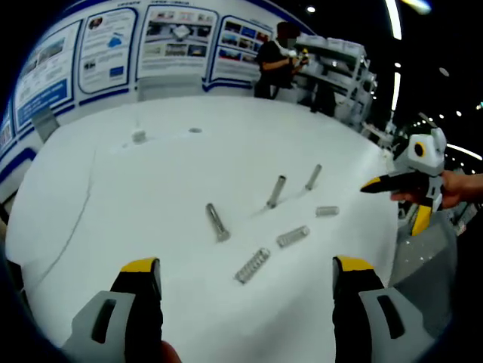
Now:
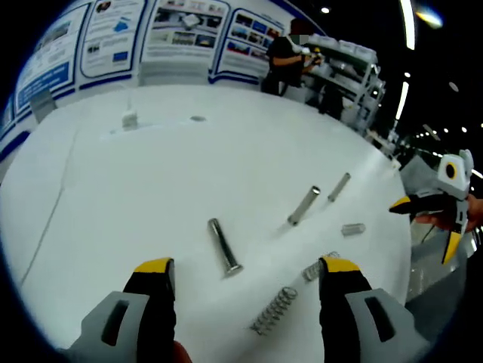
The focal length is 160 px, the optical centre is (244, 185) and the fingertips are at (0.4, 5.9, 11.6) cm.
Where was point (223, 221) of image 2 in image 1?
[217, 205]
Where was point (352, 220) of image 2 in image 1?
[326, 203]
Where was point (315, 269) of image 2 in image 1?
[286, 237]
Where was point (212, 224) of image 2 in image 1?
[210, 208]
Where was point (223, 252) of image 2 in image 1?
[216, 224]
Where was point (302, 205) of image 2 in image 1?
[275, 190]
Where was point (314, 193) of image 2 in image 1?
[281, 181]
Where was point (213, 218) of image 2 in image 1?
[209, 203]
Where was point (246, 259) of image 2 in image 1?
[233, 229]
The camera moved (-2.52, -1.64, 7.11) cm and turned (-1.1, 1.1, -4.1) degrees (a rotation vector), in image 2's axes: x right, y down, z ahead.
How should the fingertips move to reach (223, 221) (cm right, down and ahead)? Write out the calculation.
Same point in image 1: (217, 205)
Lens distortion: small
Without the rotation = (217, 205) rotated by (1.1, -1.1, 4.1) degrees = (213, 200)
Shift in y = 200 - 221 = -21 px
Pixels from centre = 200 - 185 = 15 px
Depth = (focal length * move down - pixels from centre * move ahead) / shift = (160 * (-1.64) - 15 * 7.11) / (-21) = (-262.4 - 106.65) / (-21) = -369.05 / (-21) = 17.6 cm
Right of the camera = (x - centre x) * depth / focal length = (223 - 244) * 17.6 / 160 = -2.3 cm
Down from the camera = (y - centre y) * depth / focal length = (221 - 185) * 17.6 / 160 = 4.0 cm
Offset = (right, down, depth) - fingertips = (-2.3, 4.0, 17.6) - (0.4, 5.9, 11.6) = (-2.7, -1.9, 6.0) cm
Would closing now pinch that exact spot? no
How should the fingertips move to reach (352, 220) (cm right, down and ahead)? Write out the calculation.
Same point in image 1: (326, 203)
Lens distortion: too large to triangulate
Estimated depth: about 23.2 cm
Right of the camera: about 19.1 cm
Down from the camera: about 6.2 cm
Offset = (right, down, depth) - fingertips = (19.1, 6.2, 23.2) - (0.4, 5.9, 11.6) = (18.7, 0.3, 11.6) cm
Would closing now pinch that exact spot? no
